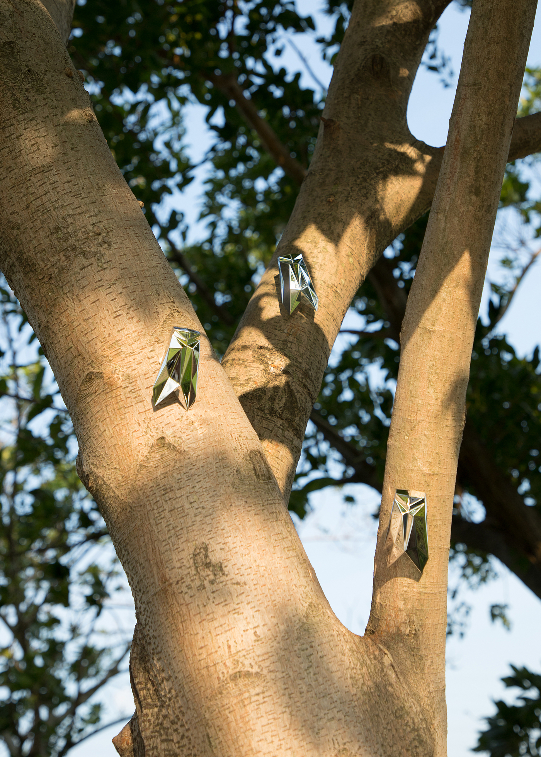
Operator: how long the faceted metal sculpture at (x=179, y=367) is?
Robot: Measured along its longest side, the faceted metal sculpture at (x=179, y=367) is about 120 mm.
